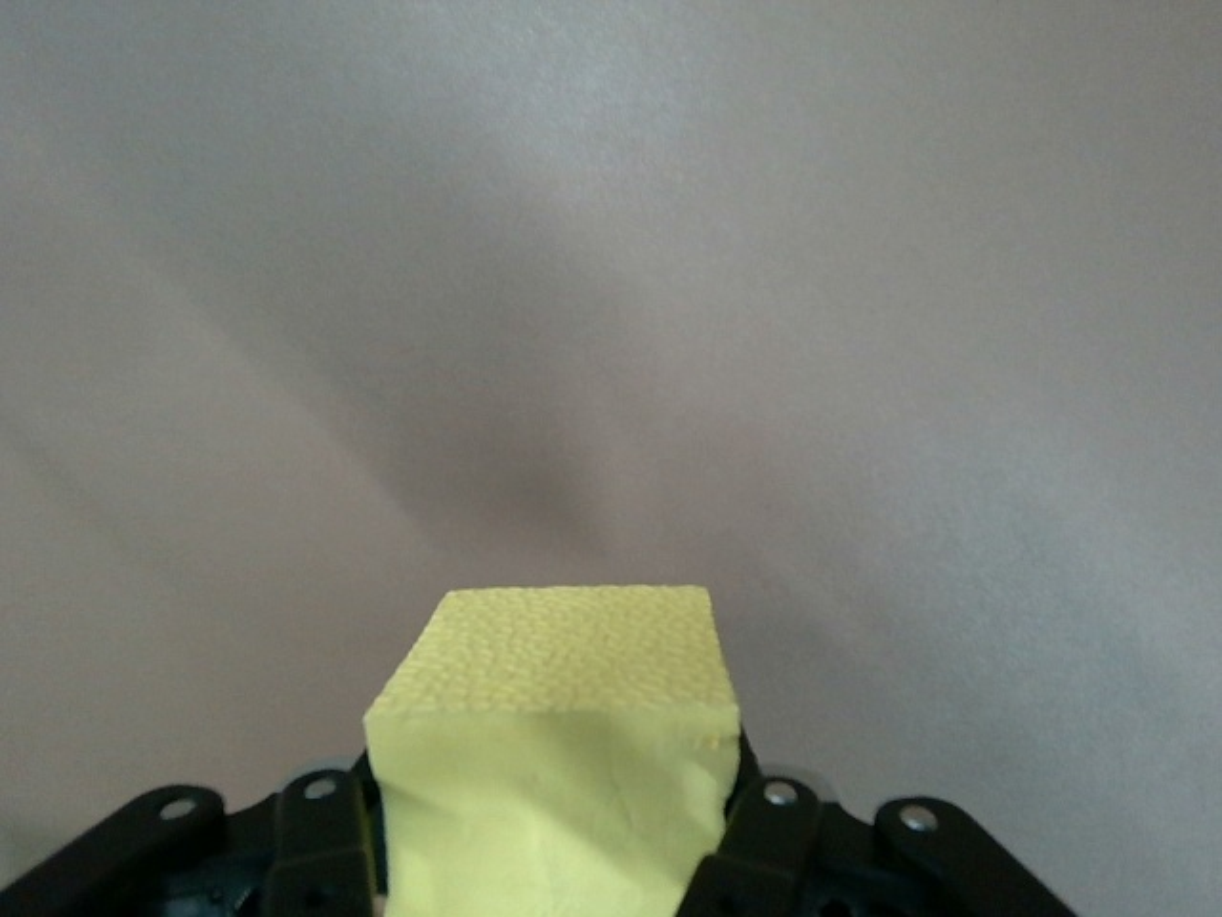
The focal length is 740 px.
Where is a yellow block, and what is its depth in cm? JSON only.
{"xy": [554, 726], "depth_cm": 11.6}
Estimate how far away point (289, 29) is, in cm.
24.6
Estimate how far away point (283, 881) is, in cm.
8.6
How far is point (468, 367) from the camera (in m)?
0.266
